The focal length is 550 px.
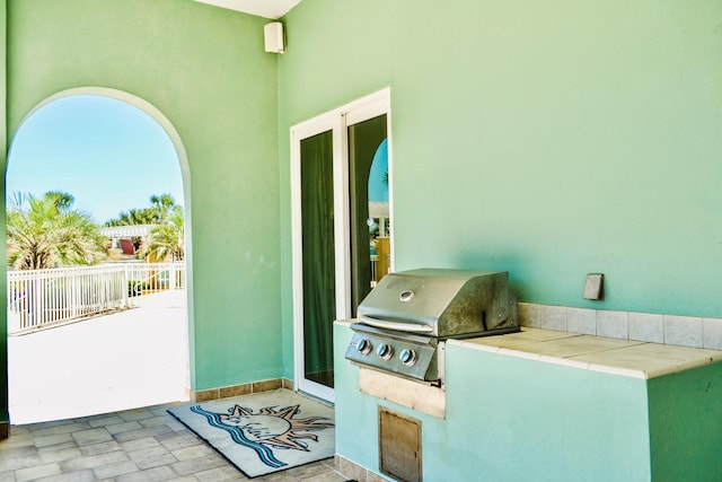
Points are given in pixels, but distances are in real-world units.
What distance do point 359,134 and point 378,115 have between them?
307mm

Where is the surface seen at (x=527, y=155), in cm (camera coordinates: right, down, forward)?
(84, -43, 279)

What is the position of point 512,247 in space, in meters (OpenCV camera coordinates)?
(0.79, 0.04, 2.87)

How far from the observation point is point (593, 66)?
2471mm

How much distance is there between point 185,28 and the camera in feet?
15.3

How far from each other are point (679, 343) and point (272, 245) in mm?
3613

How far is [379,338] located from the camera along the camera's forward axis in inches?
105

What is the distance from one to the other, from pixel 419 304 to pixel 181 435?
226cm

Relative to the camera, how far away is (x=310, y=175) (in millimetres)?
4832

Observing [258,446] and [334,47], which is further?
[334,47]

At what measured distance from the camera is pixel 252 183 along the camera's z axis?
197 inches

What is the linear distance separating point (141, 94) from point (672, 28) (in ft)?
12.5

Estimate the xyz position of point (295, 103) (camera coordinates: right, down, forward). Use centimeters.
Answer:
(-58, -122, 489)

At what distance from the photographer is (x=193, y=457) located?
3406mm

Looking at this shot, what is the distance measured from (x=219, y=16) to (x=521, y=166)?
3.28m

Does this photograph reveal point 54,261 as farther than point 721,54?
Yes

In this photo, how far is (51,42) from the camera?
409 cm

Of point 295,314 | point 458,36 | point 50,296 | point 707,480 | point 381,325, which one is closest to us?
point 707,480

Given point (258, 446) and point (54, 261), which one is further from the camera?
point (54, 261)

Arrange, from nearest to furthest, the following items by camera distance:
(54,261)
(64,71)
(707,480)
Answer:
(707,480) < (64,71) < (54,261)

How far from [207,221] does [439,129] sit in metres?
2.34

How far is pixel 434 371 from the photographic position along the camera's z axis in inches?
93.7

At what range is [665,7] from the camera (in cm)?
221
